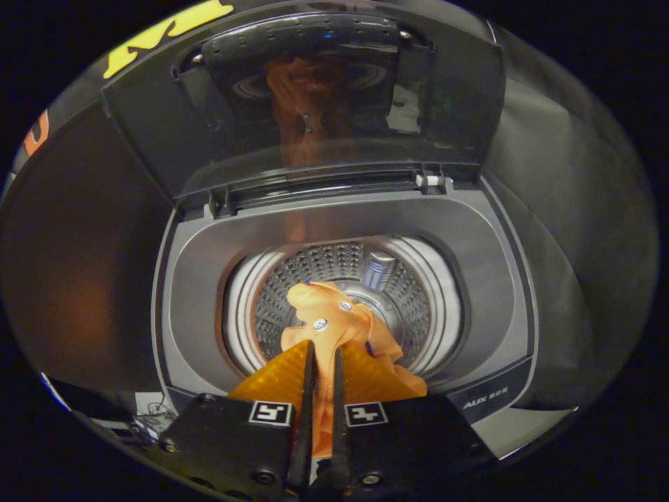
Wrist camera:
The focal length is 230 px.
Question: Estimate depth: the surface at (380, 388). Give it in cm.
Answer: 9.0

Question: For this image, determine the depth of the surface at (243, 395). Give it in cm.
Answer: 7.7

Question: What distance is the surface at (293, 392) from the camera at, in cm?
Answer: 8.4

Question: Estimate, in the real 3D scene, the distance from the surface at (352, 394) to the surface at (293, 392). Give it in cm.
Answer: 2.7

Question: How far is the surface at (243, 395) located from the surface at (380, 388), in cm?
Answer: 6.5

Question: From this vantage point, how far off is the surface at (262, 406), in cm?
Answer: 6.3

